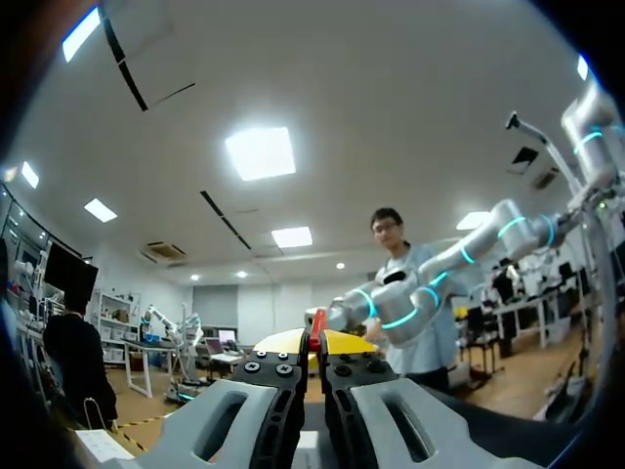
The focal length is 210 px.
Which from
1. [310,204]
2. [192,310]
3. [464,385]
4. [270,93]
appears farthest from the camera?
[192,310]

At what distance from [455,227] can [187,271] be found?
6.093 m

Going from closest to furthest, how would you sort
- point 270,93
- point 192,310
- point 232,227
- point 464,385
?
point 270,93
point 464,385
point 232,227
point 192,310

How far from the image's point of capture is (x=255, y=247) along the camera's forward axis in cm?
368.9

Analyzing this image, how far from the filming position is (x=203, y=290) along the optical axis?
4.922 metres

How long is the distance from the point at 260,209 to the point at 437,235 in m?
3.649

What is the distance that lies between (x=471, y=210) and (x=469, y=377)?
289.2cm

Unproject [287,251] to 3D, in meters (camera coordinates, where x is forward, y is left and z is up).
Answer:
(3.950, 0.564, -0.195)

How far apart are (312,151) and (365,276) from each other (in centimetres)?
384.8

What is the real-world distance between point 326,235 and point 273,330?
279.2 cm

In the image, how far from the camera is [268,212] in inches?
108.19

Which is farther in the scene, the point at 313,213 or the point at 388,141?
the point at 313,213

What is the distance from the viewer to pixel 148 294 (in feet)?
12.191

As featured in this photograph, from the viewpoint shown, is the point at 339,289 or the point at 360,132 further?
the point at 339,289

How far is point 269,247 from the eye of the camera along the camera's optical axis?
12.296ft

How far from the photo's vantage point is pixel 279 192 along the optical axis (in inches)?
94.89

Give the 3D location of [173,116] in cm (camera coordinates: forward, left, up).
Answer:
(121.9, 124.0, 107.8)

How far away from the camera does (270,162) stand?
6.253 feet

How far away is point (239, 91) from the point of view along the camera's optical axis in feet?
3.949

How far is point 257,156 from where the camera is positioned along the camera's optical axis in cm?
180.5

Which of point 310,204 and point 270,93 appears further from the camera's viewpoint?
point 310,204

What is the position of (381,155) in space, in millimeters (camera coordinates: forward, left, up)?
(1971, -675, 899)

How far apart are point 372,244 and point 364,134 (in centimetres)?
263.1
